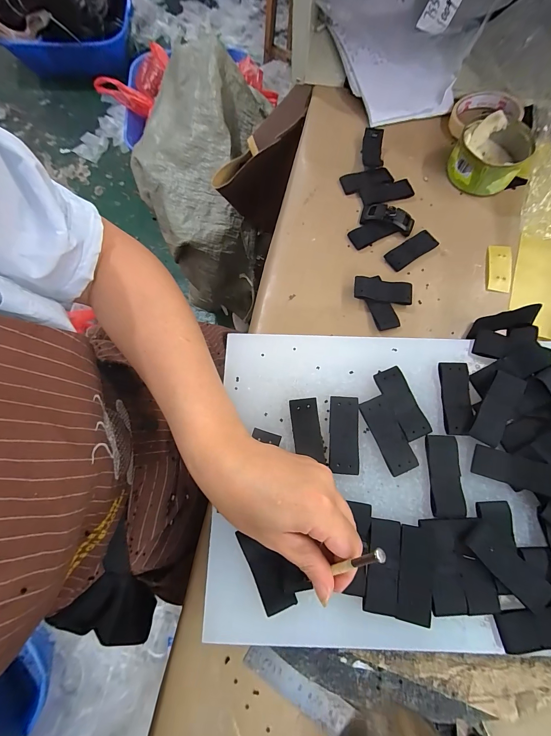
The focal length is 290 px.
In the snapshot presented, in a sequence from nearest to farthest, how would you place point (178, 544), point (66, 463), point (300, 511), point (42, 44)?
point (300, 511)
point (66, 463)
point (178, 544)
point (42, 44)

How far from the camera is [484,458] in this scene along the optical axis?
240mm

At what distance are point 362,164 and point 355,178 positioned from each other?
35 mm

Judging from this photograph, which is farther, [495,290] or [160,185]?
[160,185]

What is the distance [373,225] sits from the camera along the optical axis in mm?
367

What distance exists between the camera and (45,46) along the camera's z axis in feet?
5.35

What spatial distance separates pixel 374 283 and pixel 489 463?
0.699 ft

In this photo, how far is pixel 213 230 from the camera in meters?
0.80

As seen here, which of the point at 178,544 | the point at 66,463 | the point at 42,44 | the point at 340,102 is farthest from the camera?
the point at 42,44

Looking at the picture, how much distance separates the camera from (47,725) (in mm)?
713

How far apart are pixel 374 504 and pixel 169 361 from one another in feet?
0.66

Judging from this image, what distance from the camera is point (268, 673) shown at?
229 millimetres

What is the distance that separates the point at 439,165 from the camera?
1.339ft

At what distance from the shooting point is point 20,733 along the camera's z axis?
61.9 cm

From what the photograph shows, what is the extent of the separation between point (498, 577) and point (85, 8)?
2.58 meters

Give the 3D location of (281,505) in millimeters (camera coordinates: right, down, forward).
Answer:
(4, 86, 175)

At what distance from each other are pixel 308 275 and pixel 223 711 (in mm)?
415

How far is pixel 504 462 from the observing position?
9.26 inches

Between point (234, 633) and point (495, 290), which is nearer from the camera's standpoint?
point (234, 633)

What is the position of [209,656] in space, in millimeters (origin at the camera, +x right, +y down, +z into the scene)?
(-55, 243, 233)

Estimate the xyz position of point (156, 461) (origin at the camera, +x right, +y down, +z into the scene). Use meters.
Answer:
(-0.124, 0.100, 0.309)

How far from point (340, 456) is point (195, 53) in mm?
1074
